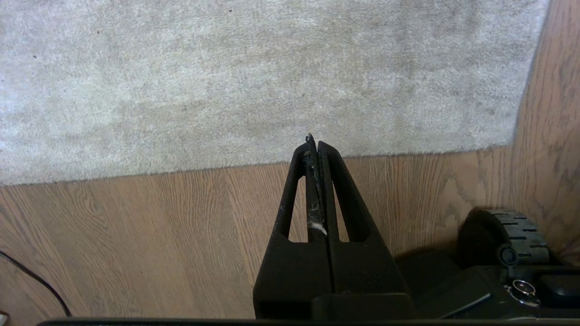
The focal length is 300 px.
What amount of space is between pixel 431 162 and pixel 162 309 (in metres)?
0.654

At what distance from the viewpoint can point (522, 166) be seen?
506mm

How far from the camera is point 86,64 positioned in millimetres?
450

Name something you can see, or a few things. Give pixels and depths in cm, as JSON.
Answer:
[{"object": "floor", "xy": [136, 235], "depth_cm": 58.9}, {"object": "wheel", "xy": [516, 231], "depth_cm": 43.9}]

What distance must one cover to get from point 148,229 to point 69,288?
10.60 inches

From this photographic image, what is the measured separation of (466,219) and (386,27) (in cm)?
38.0

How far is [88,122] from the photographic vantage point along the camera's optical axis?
1.604 feet

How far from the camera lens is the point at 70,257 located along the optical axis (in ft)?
2.033

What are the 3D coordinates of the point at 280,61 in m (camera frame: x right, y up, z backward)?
(-0.014, 0.157, -0.438)

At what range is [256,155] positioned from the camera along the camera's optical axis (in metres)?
0.500

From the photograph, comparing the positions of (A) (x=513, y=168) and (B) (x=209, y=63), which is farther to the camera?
(A) (x=513, y=168)

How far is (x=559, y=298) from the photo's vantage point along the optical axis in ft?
1.093

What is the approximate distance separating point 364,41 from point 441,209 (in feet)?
1.102

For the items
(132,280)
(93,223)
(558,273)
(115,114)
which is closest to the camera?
(558,273)

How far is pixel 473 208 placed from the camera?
542mm

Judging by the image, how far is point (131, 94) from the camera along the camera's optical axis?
467mm

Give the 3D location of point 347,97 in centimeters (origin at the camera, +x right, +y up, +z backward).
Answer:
(8.8, 10.8, -45.6)
